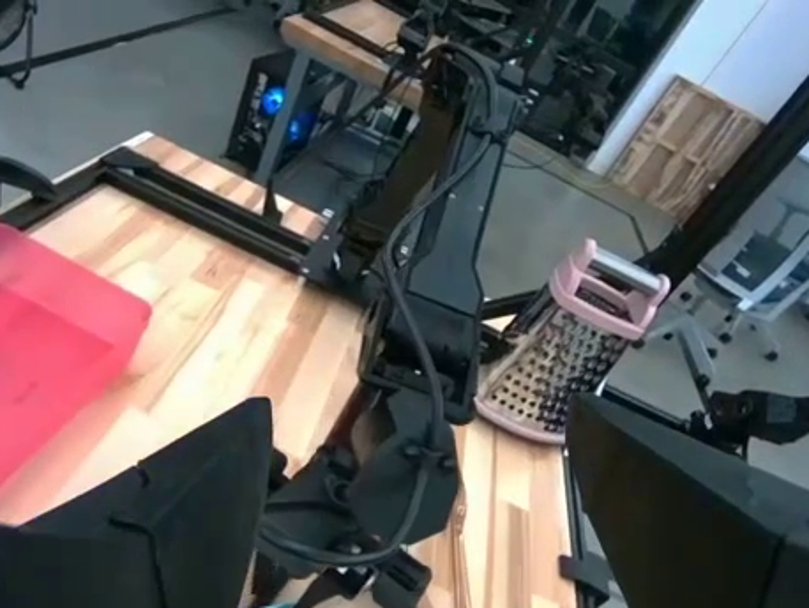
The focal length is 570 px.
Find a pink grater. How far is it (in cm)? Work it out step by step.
Location: (594, 319)
Edges: (512, 432), (626, 260)
Size in the image = √((626 - 512)² + (432 - 260)²) = 206 px
Actual size ≈ 25.4 cm
Distance from the camera = focal length · actual size / size in the image = 570 · 25.4 / 206 = 70.3 cm
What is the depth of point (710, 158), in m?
4.961
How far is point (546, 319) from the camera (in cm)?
67.4
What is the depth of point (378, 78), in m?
1.904
